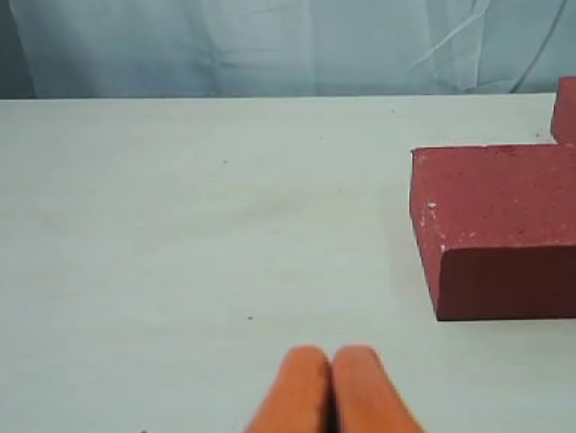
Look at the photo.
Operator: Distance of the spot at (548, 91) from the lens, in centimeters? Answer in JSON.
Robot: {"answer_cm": 71.3}
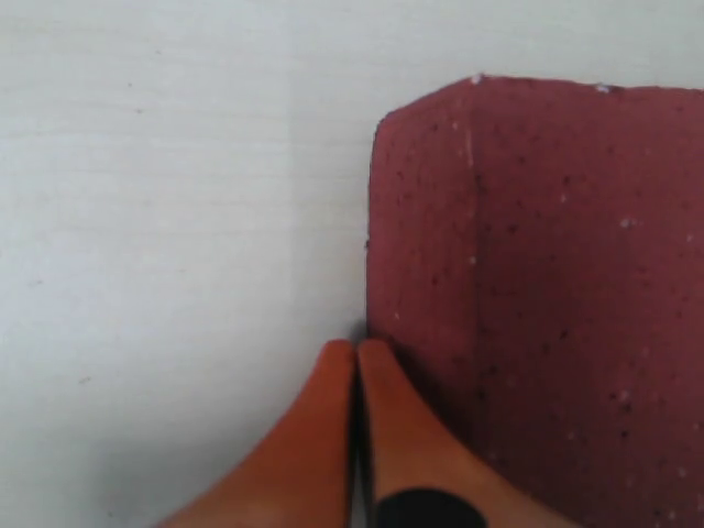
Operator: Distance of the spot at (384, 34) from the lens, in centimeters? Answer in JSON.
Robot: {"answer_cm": 13.4}
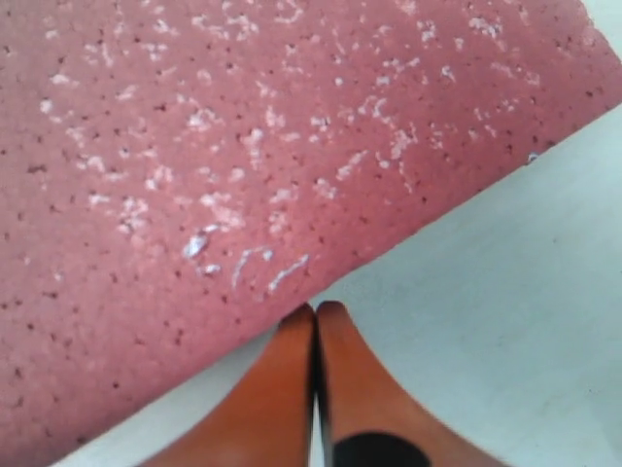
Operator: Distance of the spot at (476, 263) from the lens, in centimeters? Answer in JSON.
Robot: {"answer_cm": 17.3}
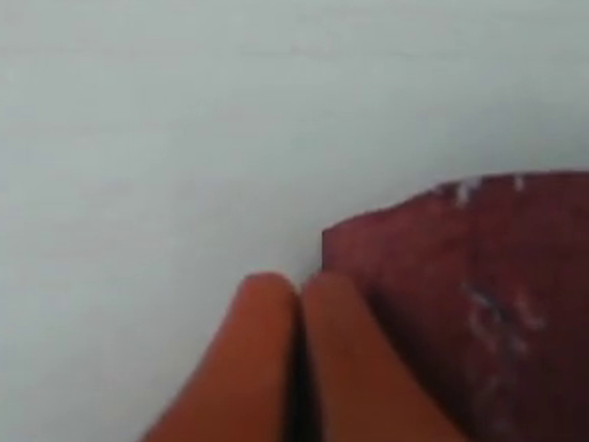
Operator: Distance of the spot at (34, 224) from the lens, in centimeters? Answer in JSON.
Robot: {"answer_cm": 13.0}
